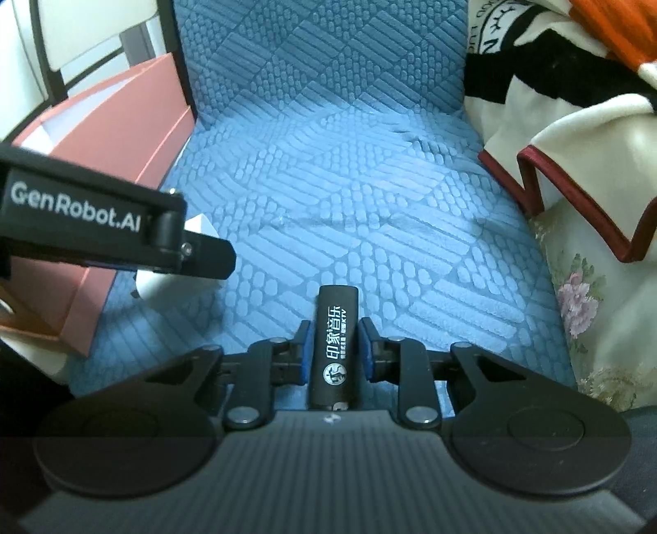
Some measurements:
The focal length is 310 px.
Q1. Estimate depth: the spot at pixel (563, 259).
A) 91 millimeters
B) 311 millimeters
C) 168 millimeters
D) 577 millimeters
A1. C

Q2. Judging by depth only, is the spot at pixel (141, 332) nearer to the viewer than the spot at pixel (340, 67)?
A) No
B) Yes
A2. B

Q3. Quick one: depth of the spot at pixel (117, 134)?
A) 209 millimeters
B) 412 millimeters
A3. A

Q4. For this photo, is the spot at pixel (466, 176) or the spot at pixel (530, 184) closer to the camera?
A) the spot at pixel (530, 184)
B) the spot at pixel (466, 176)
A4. A

